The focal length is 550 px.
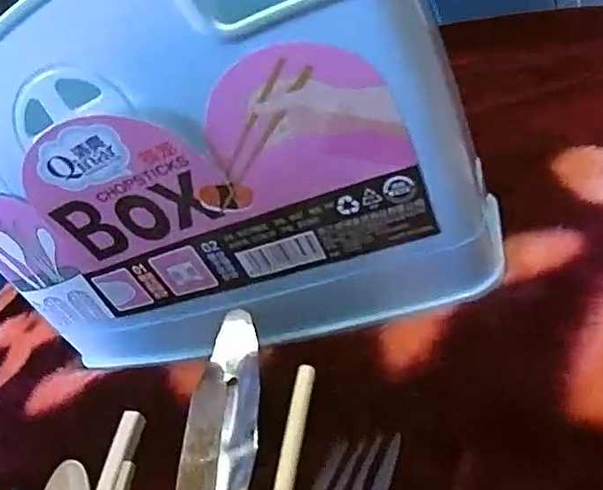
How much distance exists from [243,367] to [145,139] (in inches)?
2.98

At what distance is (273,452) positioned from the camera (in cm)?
14.4

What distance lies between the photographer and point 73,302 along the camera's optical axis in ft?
0.659

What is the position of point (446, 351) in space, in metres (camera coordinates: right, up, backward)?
(0.041, -0.029, -0.147)

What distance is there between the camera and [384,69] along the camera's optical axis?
128 millimetres

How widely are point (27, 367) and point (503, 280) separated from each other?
237mm

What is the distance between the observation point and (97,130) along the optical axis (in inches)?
5.65

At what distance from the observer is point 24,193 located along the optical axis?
16.3 cm

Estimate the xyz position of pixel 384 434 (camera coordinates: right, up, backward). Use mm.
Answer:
(22, -49, -134)

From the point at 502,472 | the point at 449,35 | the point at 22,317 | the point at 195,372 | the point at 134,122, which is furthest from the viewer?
the point at 449,35

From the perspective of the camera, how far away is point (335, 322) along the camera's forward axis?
0.579ft

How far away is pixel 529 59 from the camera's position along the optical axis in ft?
0.920

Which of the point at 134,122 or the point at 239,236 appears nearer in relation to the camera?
the point at 134,122

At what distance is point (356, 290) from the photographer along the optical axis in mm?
170

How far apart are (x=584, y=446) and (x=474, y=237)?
72 mm

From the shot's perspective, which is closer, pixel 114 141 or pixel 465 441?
pixel 465 441

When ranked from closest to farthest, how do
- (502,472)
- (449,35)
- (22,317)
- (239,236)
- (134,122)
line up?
(502,472) < (134,122) < (239,236) < (22,317) < (449,35)

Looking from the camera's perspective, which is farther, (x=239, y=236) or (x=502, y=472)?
(x=239, y=236)

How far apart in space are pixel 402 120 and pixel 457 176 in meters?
0.025

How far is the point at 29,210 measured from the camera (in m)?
0.168

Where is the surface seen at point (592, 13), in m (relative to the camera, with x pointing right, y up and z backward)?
(0.185, 0.171, -0.309)

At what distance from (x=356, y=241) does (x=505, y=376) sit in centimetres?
5.8

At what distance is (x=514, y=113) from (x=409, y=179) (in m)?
0.126
